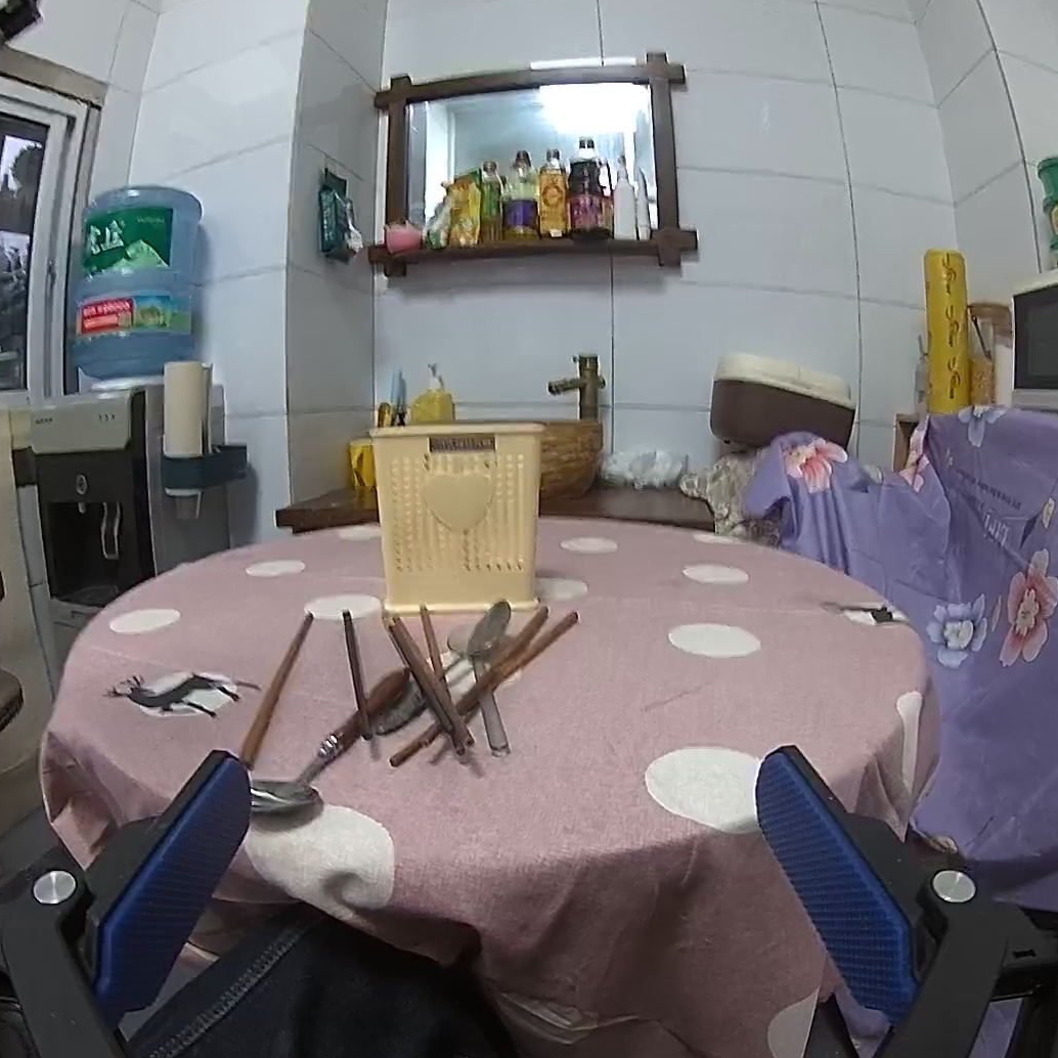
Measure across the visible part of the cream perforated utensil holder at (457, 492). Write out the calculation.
True span ~ 12.9 cm
Opposite edges: (381, 519), (538, 514)
Apparent span = sqrt((538 - 381)**2 + (519 - 514)**2) = 157 px
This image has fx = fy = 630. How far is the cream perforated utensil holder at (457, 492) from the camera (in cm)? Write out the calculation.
Distance from the camera = focal length * true span / apparent span = 630 * 12.9 / 157 = 51.8 cm
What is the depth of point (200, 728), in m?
0.325
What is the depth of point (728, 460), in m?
1.186
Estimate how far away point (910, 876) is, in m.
0.067
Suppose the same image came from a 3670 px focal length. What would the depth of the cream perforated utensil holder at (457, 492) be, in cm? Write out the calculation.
Distance from the camera = focal length * true span / apparent span = 3670 * 12.9 / 157 = 301.5 cm
